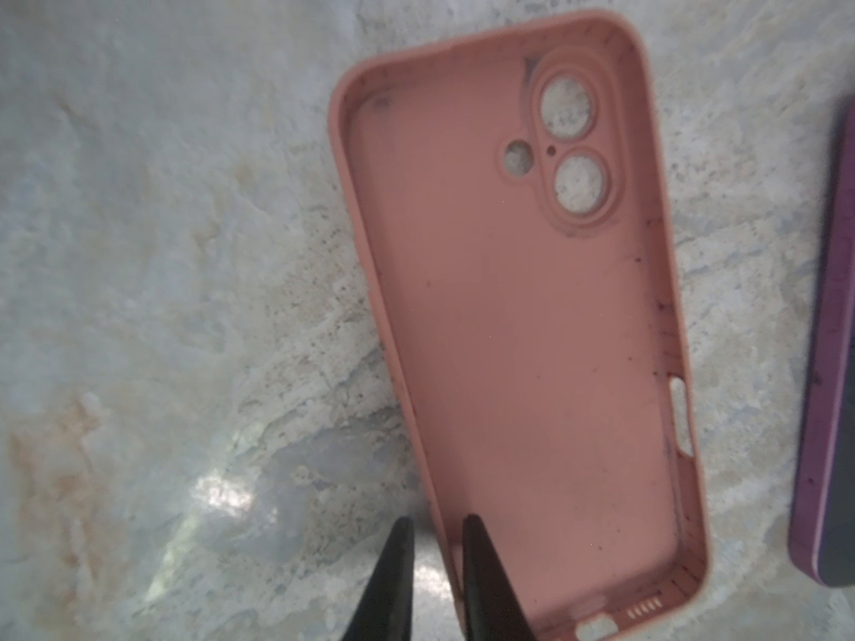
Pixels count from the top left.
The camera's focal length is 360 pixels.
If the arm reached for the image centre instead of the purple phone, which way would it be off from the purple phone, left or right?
left
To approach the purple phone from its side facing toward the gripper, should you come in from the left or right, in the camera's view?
left
